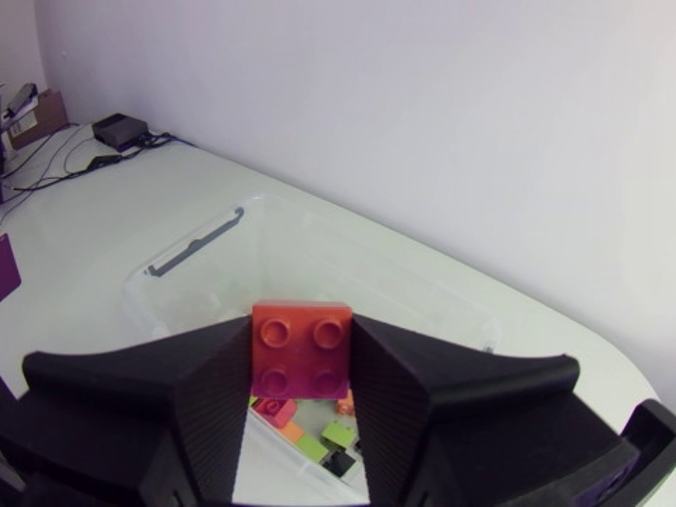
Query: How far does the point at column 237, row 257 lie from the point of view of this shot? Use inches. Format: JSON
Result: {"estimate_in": 13.7}
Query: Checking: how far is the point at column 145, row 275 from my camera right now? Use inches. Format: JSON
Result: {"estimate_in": 9.8}
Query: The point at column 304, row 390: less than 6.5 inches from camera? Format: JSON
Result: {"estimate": true}
